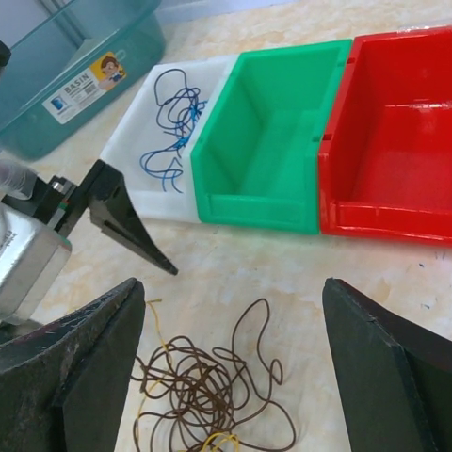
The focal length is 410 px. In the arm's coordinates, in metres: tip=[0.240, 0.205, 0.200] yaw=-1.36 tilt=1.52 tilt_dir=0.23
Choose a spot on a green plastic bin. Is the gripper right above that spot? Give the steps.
Green plastic bin: at (255, 153)
Going straight down, the gripper lands at: (342, 406)
Gap right in the image ≈ -0.054 m
Gap up in the image ≈ 0.266 m
Image right, in the arm's axes = (cos(yaw), sin(yaw)) = (cos(-1.36), sin(-1.36)) = (0.209, -0.978)
Image up, in the arm's axes = (-sin(yaw), cos(yaw)) = (0.978, 0.209)
Move = gap right × image right + gap up × image up = -0.054 × (0.209, -0.978) + 0.266 × (0.978, 0.209) = (0.249, 0.108) m
Goal = tip + move = (0.240, 0.205) + (0.249, 0.108) = (0.489, 0.313) m
Length of the move = √(0.249² + 0.108²) = 0.271 m
Lined up (within 0.02 m)? 0.271 ≥ 0.02, so no
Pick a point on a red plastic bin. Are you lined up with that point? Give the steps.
Red plastic bin: at (411, 157)
Going straight down, the gripper lands at: (342, 406)
Gap right in the image ≈ 0.096 m
Gap up in the image ≈ 0.204 m
Image right, in the arm's axes = (cos(yaw), sin(yaw)) = (cos(-1.36), sin(-1.36)) = (0.209, -0.978)
Image up, in the arm's axes = (-sin(yaw), cos(yaw)) = (0.978, 0.209)
Move = gap right × image right + gap up × image up = 0.096 × (0.209, -0.978) + 0.204 × (0.978, 0.209) = (0.220, -0.051) m
Goal = tip + move = (0.240, 0.205) + (0.220, -0.051) = (0.460, 0.154) m
Length of the move = √(0.220² + (-0.051)²) = 0.226 m
Lined up (within 0.02 m)? 0.226 ≥ 0.02, so no
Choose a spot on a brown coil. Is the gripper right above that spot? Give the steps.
Brown coil: at (191, 377)
Going straight down, the gripper lands at: (342, 406)
Gap right in the image ≈ -0.122 m
Gap up in the image ≈ 0.034 m
Image right, in the arm's axes = (cos(yaw), sin(yaw)) = (cos(-1.36), sin(-1.36)) = (0.209, -0.978)
Image up, in the arm's axes = (-sin(yaw), cos(yaw)) = (0.978, 0.209)
Move = gap right × image right + gap up × image up = -0.122 × (0.209, -0.978) + 0.034 × (0.978, 0.209) = (0.008, 0.126) m
Goal = tip + move = (0.240, 0.205) + (0.008, 0.126) = (0.248, 0.331) m
Length of the move = √(0.008² + 0.126²) = 0.126 m
Lined up (within 0.02 m)? 0.126 ≥ 0.02, so no
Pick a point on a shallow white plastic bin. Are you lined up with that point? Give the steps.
Shallow white plastic bin: at (169, 167)
Going straight down, the gripper lands at: (342, 406)
Gap right in the image ≈ -0.157 m
Gap up in the image ≈ 0.272 m
Image right, in the arm's axes = (cos(yaw), sin(yaw)) = (cos(-1.36), sin(-1.36)) = (0.209, -0.978)
Image up, in the arm's axes = (-sin(yaw), cos(yaw)) = (0.978, 0.209)
Move = gap right × image right + gap up × image up = -0.157 × (0.209, -0.978) + 0.272 × (0.978, 0.209) = (0.233, 0.210) m
Goal = tip + move = (0.240, 0.205) + (0.233, 0.210) = (0.473, 0.415) m
Length of the move = √(0.233² + 0.210²) = 0.314 m
Lined up (within 0.02 m)? 0.314 ≥ 0.02, so no
